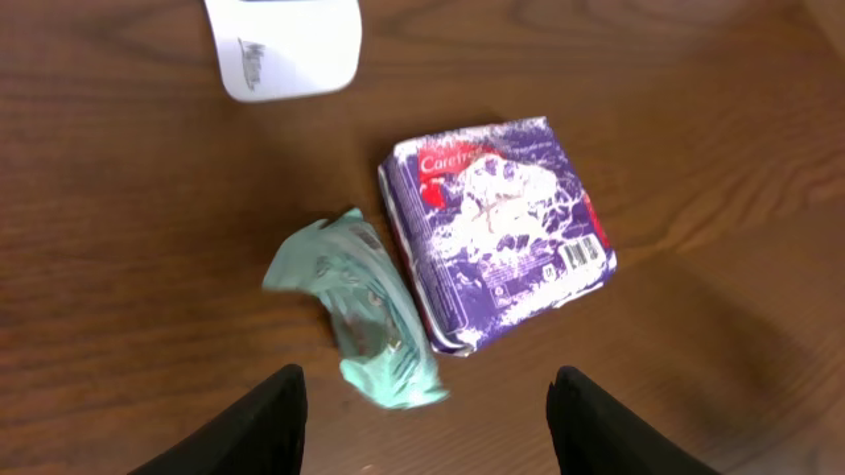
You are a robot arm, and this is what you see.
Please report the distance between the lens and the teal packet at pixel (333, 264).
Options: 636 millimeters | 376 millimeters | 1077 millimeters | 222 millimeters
222 millimeters
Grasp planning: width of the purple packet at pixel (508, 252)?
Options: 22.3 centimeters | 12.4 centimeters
12.4 centimeters
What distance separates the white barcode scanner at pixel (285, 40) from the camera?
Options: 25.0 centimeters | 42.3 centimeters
25.0 centimeters
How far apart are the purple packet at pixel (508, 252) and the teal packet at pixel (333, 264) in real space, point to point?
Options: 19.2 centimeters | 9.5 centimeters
9.5 centimeters
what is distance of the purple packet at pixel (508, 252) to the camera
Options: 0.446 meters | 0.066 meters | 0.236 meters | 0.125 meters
0.236 meters
